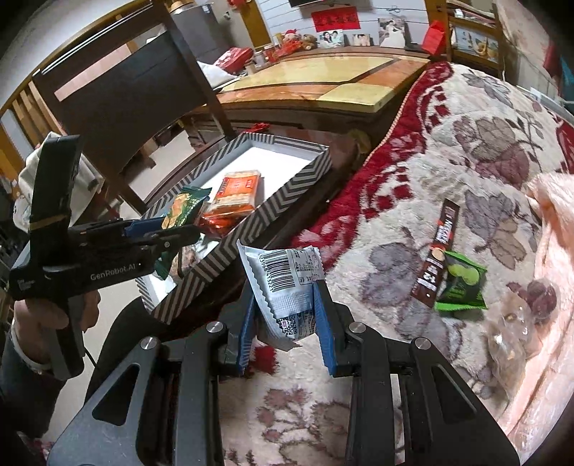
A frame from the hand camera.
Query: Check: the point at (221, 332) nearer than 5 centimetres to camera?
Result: nope
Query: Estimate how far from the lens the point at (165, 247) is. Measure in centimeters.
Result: 16.3 centimetres
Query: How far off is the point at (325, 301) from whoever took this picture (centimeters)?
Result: 9.6 centimetres
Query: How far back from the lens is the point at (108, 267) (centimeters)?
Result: 10.7 centimetres
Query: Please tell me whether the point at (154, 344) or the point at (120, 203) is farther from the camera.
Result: the point at (120, 203)
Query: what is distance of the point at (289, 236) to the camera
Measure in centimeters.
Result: 28.5 centimetres
